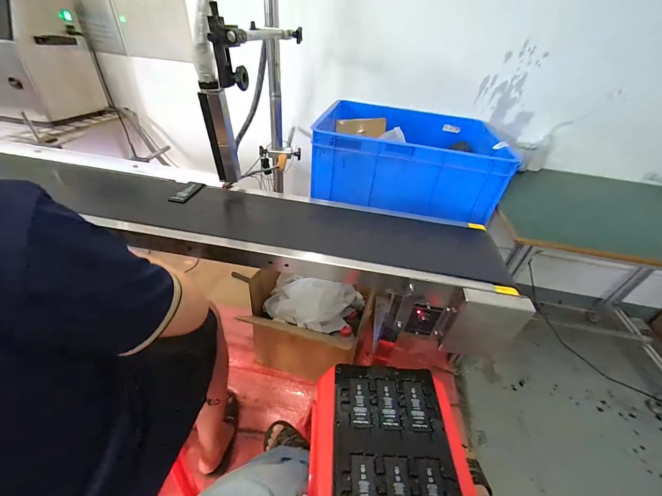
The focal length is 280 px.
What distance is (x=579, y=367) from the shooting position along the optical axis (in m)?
1.19

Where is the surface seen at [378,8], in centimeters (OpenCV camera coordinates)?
(17.1, -85.9, 100.2)

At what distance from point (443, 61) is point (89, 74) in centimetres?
141.5

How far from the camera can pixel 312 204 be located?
0.84m

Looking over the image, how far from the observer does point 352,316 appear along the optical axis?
109.0 centimetres

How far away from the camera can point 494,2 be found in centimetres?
93.0

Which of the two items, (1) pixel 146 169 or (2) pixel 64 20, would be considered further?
(2) pixel 64 20

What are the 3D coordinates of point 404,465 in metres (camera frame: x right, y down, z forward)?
(0.139, 0.412, 0.527)

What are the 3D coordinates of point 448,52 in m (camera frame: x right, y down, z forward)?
(0.442, -0.737, 1.053)

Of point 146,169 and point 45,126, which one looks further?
point 45,126

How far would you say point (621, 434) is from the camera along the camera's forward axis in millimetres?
1055

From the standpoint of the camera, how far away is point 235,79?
56.7 cm

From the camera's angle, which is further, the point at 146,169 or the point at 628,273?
the point at 628,273

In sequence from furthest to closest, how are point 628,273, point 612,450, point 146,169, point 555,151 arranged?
1. point 555,151
2. point 628,273
3. point 612,450
4. point 146,169

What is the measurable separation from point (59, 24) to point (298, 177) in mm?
1002

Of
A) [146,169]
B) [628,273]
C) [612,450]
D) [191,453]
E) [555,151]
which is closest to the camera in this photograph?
[146,169]

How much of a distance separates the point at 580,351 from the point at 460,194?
127.1 centimetres

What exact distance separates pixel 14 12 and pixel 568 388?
2.46 metres

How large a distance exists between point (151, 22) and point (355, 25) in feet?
2.85

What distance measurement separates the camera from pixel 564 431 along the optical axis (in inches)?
41.35

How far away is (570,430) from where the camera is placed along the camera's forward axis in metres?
1.05

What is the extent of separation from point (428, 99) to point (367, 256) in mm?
776

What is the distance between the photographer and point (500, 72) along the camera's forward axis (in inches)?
40.41
